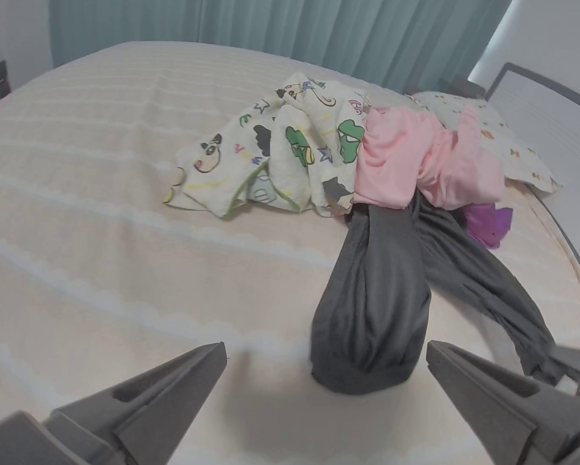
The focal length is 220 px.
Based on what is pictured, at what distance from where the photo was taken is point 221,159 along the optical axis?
195 mm

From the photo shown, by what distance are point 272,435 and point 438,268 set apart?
0.20 m

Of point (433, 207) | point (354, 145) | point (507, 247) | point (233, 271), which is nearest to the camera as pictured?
point (233, 271)

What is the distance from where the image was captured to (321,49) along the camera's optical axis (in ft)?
3.56

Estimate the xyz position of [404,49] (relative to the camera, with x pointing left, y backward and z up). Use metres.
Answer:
(-0.650, -0.982, 1.131)

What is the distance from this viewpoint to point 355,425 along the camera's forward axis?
0.353ft

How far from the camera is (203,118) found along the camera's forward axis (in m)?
0.31

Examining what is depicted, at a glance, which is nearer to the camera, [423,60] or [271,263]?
[271,263]

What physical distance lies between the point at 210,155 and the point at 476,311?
1.044 ft

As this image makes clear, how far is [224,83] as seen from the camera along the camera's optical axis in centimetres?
44.1

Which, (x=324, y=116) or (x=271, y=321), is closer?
(x=271, y=321)

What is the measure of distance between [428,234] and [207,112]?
0.37 meters

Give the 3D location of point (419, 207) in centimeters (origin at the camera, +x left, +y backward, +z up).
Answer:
(-14.3, -21.8, 2.9)

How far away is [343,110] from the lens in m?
0.20

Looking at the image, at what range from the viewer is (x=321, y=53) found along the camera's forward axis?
1.11 meters

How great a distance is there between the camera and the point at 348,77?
0.84m

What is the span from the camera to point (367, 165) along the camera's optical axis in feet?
0.64

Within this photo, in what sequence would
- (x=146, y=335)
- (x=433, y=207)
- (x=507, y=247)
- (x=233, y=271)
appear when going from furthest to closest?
(x=507, y=247), (x=433, y=207), (x=233, y=271), (x=146, y=335)

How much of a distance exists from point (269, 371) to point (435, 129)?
29.0cm

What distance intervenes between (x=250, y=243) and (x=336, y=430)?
0.15 meters

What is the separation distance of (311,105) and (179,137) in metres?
0.18

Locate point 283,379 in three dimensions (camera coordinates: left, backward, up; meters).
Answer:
(0.007, -0.124, -0.093)

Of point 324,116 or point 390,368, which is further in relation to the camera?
point 324,116
